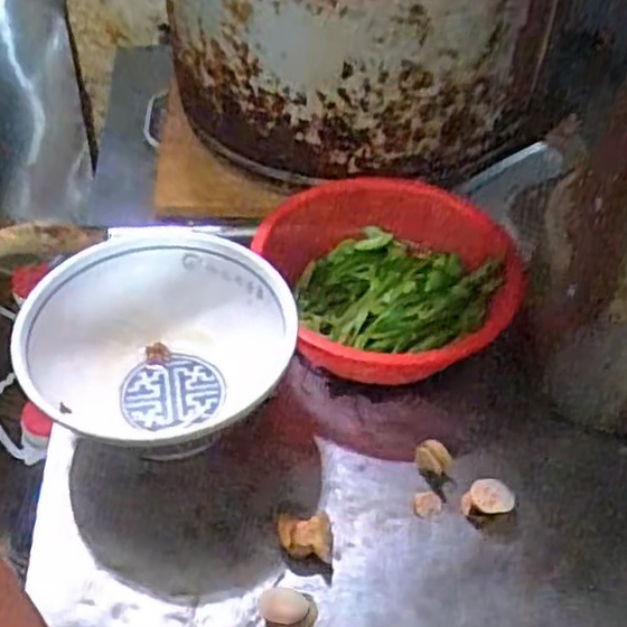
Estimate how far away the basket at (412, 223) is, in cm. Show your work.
Opposite edges: (252, 250), (517, 250)
Real size ≈ 21.6 cm
Size in pixels = 517 − 252 = 265 px
Focal length ≈ 770 px
Depth = focal length × real size ÷ size in pixels = 770 × 21.6 ÷ 265 = 62.8 cm
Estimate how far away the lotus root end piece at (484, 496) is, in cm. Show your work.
Opposite edges: (460, 500), (516, 500)
Real size ≈ 3.9 cm
Size in pixels = 516 − 460 = 56 px
Depth = focal length × real size ÷ size in pixels = 770 × 3.9 ÷ 56 = 53.6 cm
